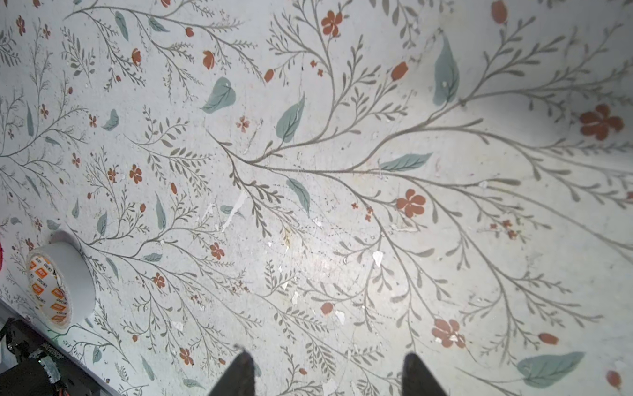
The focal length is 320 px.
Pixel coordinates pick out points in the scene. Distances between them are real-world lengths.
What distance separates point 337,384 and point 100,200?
10.91 inches

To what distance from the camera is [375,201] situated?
18.9 centimetres

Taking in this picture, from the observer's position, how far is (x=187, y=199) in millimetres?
265

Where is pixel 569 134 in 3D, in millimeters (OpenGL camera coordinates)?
(115, 27, -138)

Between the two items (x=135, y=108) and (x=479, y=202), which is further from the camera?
(x=135, y=108)

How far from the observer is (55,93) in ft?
1.054

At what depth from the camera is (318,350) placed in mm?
234

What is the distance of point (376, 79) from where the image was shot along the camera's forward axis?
0.173 metres

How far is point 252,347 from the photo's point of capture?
0.874ft

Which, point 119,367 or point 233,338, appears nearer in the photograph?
point 233,338

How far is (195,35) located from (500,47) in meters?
0.195

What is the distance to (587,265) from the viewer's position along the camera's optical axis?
14.5 centimetres

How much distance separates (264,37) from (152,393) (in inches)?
14.32

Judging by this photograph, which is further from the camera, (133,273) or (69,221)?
(69,221)

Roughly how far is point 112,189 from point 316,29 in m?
0.248

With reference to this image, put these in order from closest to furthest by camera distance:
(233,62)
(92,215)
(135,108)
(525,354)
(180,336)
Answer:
(525,354), (233,62), (135,108), (180,336), (92,215)

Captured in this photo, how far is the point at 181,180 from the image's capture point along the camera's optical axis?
263 millimetres

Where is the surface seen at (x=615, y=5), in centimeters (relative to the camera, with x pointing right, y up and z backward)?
(12.2, 7.3, -12.2)

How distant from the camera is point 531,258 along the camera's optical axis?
0.156 meters

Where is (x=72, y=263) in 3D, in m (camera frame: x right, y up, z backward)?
(-0.264, -0.067, -0.355)

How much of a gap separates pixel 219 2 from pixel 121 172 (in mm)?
177

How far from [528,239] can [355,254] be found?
9.6 centimetres

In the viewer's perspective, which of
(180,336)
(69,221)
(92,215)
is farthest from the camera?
(69,221)
